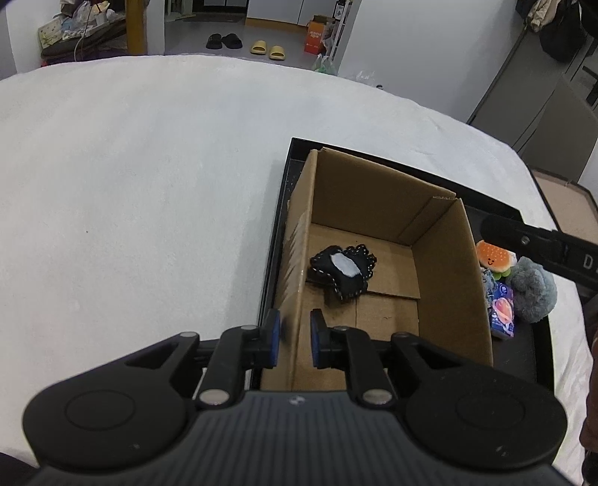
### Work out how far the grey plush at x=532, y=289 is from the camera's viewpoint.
265 mm.

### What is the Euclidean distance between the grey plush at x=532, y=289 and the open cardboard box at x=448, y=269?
170 mm.

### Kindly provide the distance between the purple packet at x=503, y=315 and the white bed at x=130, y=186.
497 mm.

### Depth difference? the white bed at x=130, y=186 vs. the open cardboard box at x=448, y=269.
59 mm.

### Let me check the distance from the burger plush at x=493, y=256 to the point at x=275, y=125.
378 mm.

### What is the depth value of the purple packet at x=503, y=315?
275 mm.

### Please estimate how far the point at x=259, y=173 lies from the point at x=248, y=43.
1991 mm.

